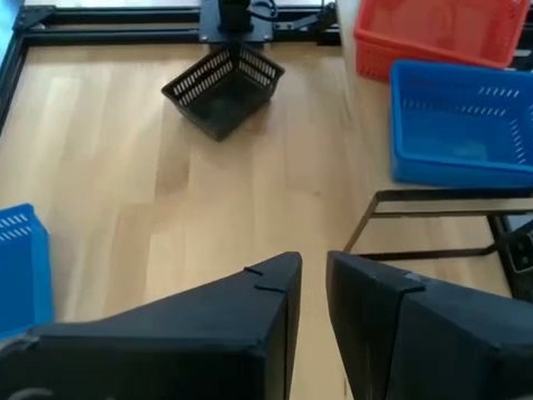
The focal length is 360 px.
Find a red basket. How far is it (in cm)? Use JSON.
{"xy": [455, 32], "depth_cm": 41.7}
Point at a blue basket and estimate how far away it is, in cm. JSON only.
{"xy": [480, 136], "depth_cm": 39.8}
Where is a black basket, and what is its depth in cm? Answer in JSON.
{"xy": [226, 85], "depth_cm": 63.7}
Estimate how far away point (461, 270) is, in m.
0.50
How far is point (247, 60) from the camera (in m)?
0.62
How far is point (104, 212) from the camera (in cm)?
51.6
